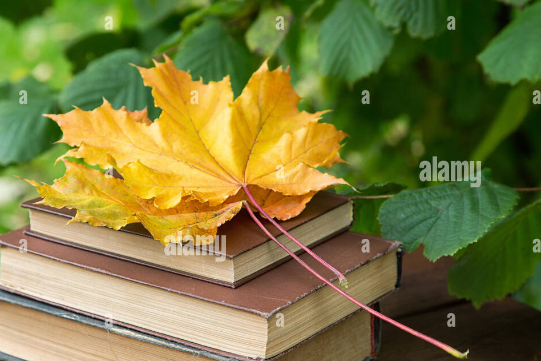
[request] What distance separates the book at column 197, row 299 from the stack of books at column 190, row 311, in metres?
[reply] 0.008 m
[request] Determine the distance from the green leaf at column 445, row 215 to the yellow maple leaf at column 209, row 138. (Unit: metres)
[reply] 0.146 m
